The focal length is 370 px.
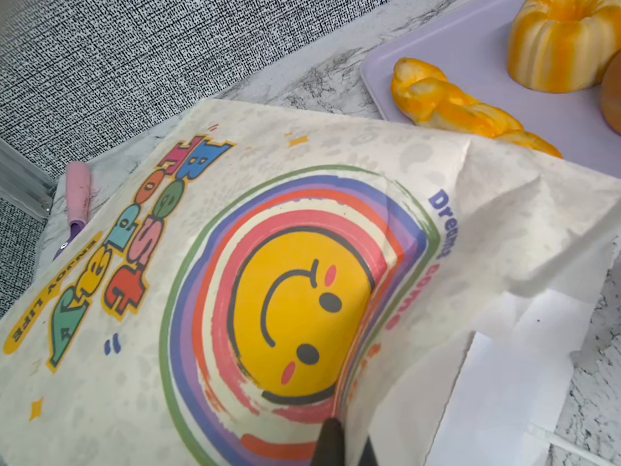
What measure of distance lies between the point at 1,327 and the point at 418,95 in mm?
330

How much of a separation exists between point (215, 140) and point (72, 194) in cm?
33.9

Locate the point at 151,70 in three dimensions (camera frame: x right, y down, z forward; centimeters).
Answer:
(-21.0, -20.3, 51.4)

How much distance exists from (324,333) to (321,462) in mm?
46

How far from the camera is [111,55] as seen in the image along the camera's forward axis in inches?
19.40

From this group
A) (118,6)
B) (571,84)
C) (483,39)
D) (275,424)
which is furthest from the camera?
(118,6)

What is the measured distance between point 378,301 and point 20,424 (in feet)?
0.55

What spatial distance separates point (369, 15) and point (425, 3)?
0.243 feet

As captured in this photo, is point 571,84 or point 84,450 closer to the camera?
point 84,450

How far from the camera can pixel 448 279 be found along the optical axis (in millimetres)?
98

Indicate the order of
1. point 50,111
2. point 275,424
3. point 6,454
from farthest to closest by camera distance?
point 50,111 > point 6,454 > point 275,424

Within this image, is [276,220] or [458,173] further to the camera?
[276,220]

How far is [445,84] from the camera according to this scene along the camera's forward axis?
31.7 centimetres

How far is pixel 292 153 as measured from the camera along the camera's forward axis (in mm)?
167

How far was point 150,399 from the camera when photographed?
0.467ft

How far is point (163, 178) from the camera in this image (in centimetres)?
21.6

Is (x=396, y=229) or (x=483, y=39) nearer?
(x=396, y=229)

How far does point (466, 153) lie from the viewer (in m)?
0.13

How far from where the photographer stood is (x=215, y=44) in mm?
507

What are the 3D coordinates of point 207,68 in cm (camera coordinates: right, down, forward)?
(-14.0, -21.2, 52.5)

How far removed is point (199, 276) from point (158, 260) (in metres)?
0.03

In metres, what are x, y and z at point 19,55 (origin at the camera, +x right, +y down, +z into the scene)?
(-0.345, -0.199, 0.472)

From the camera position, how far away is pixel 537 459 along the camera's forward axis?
18.9 cm
